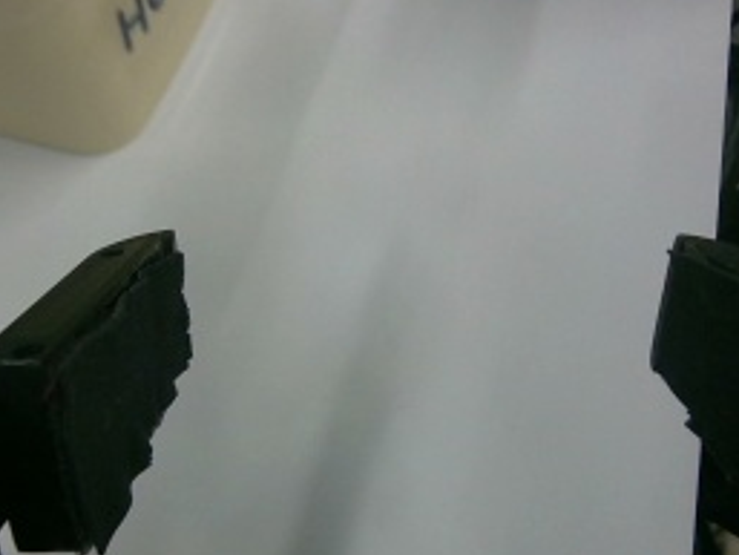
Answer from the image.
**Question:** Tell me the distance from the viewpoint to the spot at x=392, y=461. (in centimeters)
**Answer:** Approximately 24.0 cm.

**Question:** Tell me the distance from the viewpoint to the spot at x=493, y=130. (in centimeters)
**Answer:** Approximately 29.3 cm.

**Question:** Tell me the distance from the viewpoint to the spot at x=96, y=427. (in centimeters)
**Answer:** Approximately 7.3 cm.

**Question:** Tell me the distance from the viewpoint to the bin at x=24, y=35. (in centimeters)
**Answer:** Approximately 21.3 cm.

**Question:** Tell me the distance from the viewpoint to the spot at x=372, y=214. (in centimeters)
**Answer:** Approximately 27.7 cm.

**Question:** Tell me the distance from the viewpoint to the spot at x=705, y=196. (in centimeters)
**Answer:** Approximately 28.2 cm.

